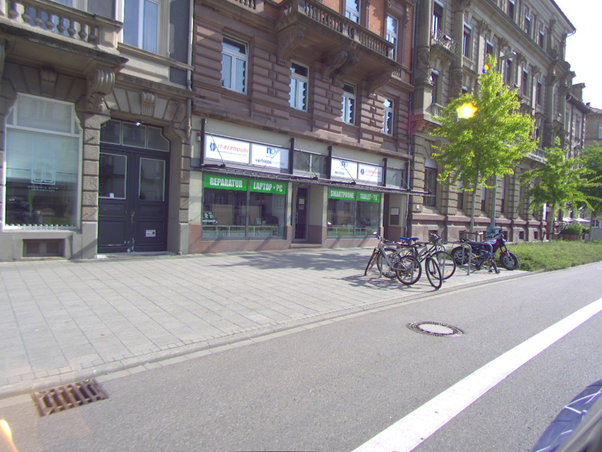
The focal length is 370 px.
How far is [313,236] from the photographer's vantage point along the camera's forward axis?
1567cm

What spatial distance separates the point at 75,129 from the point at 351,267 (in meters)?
8.17

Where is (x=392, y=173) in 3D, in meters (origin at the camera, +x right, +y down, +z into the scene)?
(4.71, -2.59, 19.58)

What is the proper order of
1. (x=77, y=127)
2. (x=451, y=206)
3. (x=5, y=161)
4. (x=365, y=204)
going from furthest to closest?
1. (x=451, y=206)
2. (x=365, y=204)
3. (x=77, y=127)
4. (x=5, y=161)

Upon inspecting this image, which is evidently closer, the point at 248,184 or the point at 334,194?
the point at 248,184

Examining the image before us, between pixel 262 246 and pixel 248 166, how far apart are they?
108 inches

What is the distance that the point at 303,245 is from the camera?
14.6 meters

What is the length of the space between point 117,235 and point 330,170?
8.41 metres

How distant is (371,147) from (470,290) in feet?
31.2

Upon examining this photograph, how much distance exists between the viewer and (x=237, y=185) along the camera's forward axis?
12.5 m

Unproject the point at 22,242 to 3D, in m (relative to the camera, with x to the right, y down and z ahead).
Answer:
(-6.57, 0.37, 8.40)

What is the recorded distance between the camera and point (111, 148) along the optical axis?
407 inches

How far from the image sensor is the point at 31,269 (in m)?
7.65

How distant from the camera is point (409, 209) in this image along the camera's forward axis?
19302mm

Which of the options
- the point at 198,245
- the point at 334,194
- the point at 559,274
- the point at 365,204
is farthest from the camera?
the point at 365,204

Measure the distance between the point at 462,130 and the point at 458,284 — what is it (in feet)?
30.0

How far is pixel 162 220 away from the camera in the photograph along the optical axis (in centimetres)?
1150

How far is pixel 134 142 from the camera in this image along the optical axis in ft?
35.4

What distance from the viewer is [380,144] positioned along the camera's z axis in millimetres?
17502

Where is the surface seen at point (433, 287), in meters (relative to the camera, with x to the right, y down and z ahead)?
(2.94, 1.31, 8.57)

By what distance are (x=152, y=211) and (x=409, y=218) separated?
511 inches

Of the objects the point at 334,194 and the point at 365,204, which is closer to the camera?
the point at 334,194

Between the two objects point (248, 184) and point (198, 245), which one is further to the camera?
point (248, 184)
